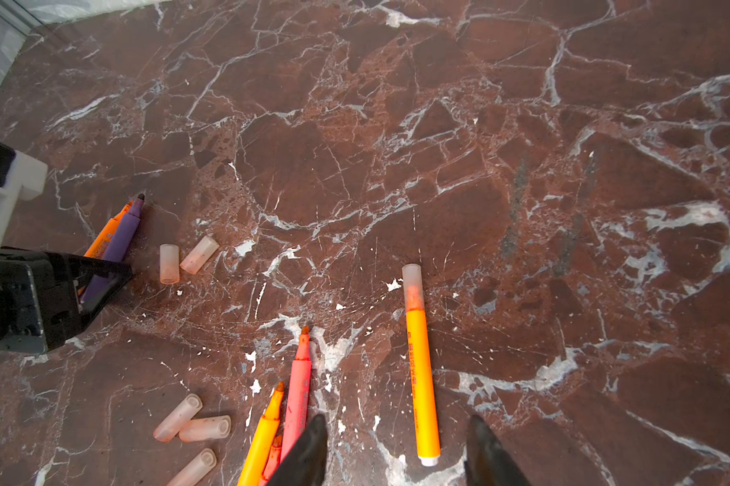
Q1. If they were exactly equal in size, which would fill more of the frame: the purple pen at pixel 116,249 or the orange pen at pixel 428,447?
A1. The orange pen

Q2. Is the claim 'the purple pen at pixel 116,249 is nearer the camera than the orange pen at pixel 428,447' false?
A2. Yes

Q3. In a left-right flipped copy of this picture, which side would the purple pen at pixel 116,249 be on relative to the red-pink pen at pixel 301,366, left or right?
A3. Right

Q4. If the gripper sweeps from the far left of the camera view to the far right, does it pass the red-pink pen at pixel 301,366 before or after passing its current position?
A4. Before

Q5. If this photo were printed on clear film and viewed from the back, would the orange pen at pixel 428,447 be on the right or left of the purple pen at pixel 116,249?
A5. Left

